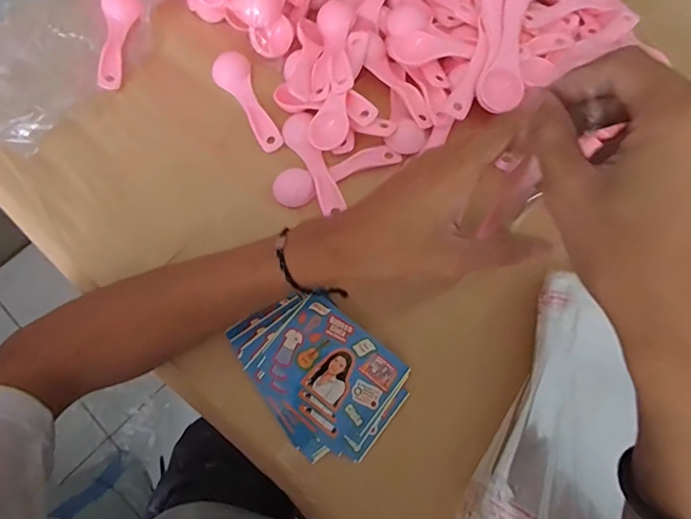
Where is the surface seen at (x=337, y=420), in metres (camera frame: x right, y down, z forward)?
(-0.006, 0.114, 0.326)

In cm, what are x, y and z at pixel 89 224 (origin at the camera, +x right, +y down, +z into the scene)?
(-22.2, -3.1, 39.7)

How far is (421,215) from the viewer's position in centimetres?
26.4

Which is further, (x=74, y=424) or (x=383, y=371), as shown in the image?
(x=74, y=424)

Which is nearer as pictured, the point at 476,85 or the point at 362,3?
the point at 476,85

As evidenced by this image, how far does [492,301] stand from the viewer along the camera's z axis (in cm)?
37.4

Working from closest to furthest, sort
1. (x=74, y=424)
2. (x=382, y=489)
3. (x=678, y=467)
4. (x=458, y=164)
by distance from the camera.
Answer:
(x=678, y=467) < (x=458, y=164) < (x=382, y=489) < (x=74, y=424)

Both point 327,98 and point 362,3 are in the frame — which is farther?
point 362,3

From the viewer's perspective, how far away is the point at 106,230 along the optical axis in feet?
1.298

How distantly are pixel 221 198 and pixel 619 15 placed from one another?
1.311 ft

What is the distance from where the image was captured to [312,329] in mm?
338

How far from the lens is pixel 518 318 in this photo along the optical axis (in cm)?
36.1

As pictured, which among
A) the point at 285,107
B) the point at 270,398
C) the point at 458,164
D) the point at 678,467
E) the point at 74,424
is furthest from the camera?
the point at 74,424

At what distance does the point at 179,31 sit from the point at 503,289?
396mm

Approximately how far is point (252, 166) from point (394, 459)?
0.275m

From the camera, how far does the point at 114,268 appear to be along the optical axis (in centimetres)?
38.6

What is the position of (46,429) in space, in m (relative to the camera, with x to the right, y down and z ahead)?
(-0.199, 0.113, 0.301)

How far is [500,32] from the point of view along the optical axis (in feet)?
1.290

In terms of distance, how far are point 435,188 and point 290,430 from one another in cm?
19.5

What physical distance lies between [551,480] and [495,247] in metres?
0.156

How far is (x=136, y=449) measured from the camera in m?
1.092

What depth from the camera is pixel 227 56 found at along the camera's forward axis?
434 millimetres

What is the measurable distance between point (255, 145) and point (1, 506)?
0.314m
